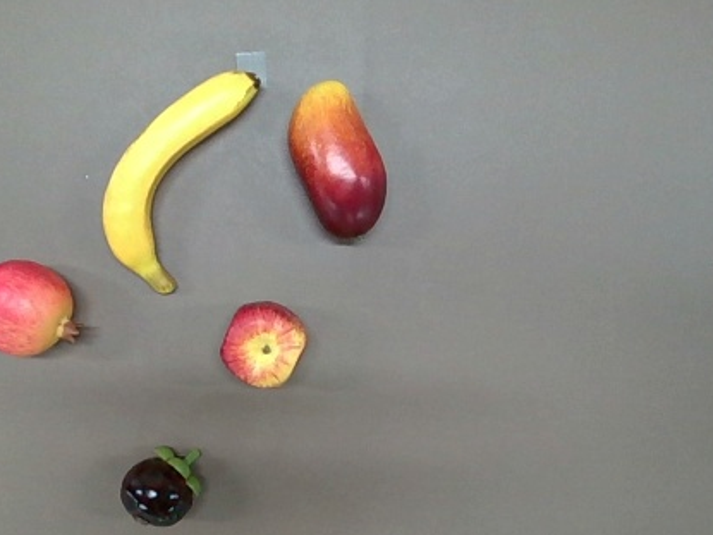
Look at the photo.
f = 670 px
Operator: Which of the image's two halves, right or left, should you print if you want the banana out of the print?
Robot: Right
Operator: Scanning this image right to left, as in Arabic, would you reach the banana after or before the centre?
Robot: After
